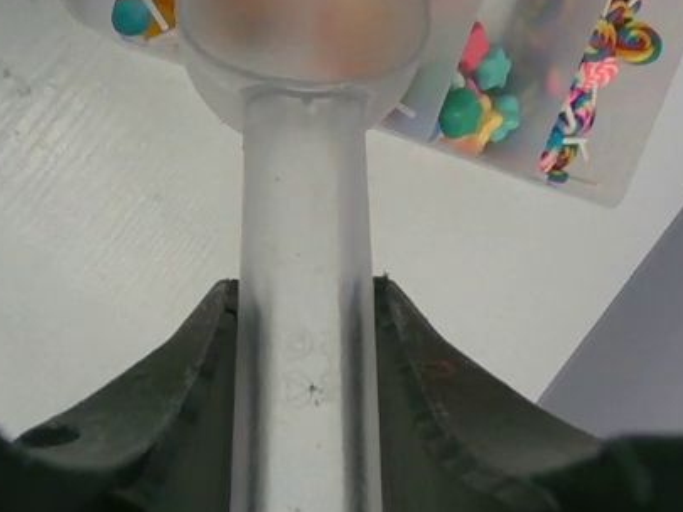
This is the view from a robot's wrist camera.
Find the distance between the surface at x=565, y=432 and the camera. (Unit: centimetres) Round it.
Somewhere near 7 centimetres.

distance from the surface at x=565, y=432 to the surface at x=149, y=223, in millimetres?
~257 millimetres

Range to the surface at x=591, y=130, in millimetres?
Somewhere near 398 millimetres.

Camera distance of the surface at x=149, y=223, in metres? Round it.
0.31 metres.

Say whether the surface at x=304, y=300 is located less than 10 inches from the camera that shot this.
yes

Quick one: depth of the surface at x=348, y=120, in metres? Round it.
0.15 metres, roughly.

